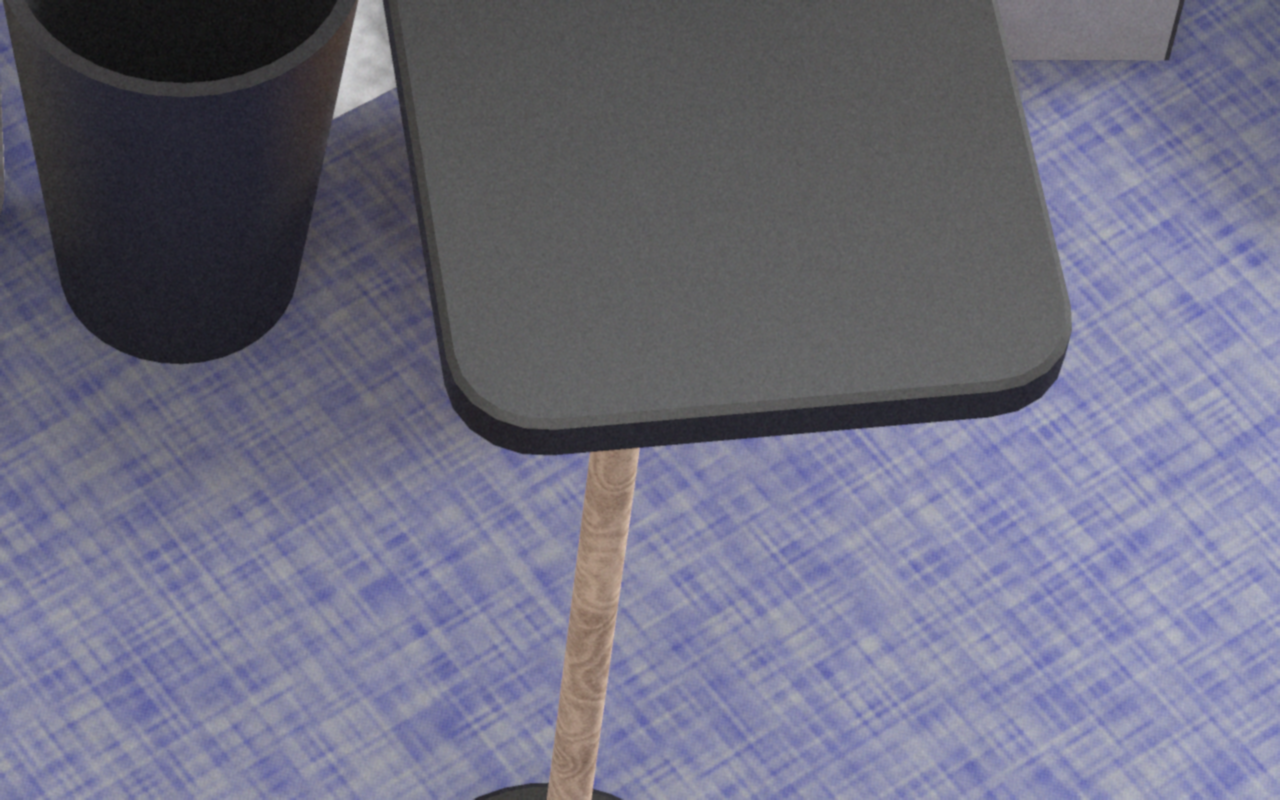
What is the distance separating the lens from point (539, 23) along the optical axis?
0.697 m

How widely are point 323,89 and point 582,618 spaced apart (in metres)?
0.143

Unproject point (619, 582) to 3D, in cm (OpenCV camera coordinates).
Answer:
(-0.3, 2.9, 84.1)

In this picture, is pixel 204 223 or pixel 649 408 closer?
pixel 649 408

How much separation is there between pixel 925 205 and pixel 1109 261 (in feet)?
1.168

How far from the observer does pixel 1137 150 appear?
1053 millimetres

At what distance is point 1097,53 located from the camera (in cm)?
106.2

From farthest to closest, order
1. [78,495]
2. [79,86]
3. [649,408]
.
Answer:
[78,495] > [79,86] > [649,408]

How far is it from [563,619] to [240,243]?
0.092 meters

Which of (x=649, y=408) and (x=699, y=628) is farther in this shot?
(x=699, y=628)

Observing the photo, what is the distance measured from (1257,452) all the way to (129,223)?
223 millimetres

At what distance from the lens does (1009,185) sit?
0.688m

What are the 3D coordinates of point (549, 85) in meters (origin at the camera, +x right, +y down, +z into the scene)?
(-0.012, -0.041, 0.692)

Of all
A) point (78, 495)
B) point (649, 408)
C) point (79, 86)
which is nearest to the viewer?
point (649, 408)

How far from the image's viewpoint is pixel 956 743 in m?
0.973

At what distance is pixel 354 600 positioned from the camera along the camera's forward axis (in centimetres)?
98.0

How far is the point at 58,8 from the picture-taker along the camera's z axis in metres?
0.973

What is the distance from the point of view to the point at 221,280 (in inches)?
38.62

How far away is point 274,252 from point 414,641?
78 mm

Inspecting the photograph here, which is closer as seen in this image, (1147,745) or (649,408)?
(649,408)

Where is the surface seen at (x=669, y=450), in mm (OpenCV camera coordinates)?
(6, 10, 1004)

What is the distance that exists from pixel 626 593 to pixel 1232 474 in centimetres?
12.1

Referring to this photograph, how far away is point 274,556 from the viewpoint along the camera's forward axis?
0.984m
